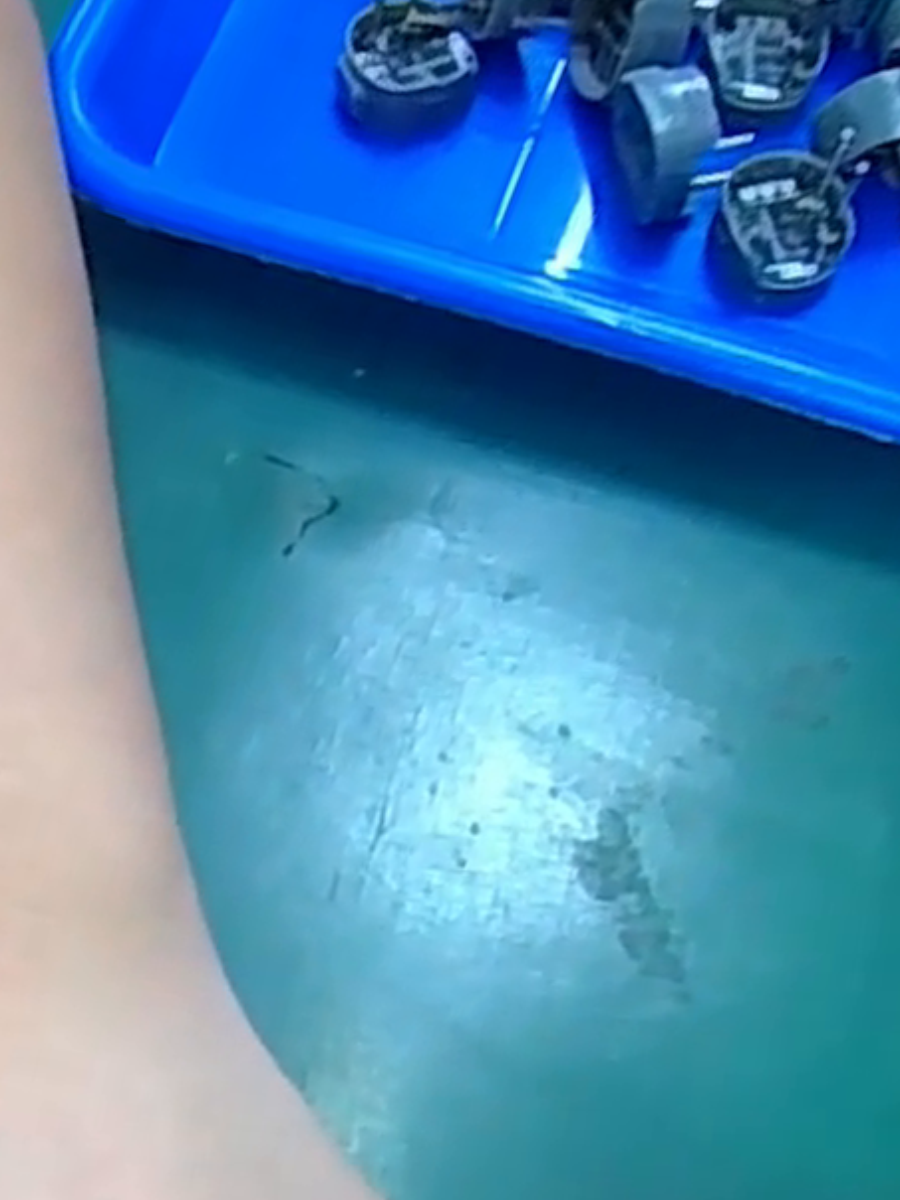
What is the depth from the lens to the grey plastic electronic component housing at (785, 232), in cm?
30.7
